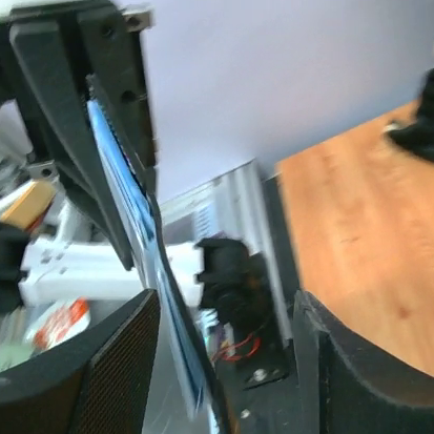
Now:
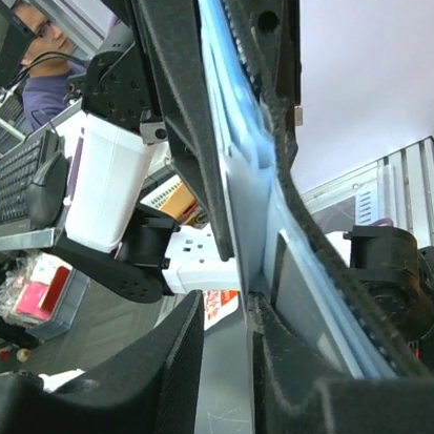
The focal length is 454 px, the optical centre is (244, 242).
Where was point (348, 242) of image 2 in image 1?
[198, 251]
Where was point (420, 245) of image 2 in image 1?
[252, 252]
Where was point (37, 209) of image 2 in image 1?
out of view
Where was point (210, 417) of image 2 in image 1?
out of view
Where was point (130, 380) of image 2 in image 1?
on the gripper
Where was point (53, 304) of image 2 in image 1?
out of view
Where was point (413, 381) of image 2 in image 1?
on the gripper
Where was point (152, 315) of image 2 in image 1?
out of view
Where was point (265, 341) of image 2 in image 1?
on the gripper
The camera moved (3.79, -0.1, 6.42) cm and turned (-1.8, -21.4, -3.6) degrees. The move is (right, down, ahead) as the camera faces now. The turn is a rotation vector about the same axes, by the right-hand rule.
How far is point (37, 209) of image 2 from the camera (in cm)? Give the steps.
In image 1: out of view, so can't triangulate
Estimated depth ≈ 54.5 cm
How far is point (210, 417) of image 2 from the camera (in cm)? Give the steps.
In image 1: out of view, so can't triangulate
Estimated depth ≈ 67.0 cm
